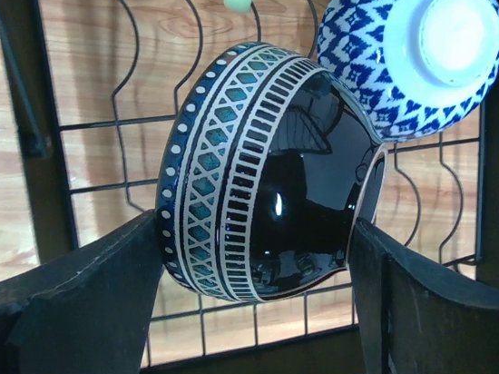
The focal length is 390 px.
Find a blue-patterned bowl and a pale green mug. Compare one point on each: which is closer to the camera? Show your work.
Blue-patterned bowl: pixel (273, 168), depth ≈ 11.6 cm
Pale green mug: pixel (241, 6), depth ≈ 19.6 cm
Comparison: 11.6 < 19.6
Closer to the camera: blue-patterned bowl
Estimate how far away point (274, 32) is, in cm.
26.0
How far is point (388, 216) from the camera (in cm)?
30.0
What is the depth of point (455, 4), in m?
0.198
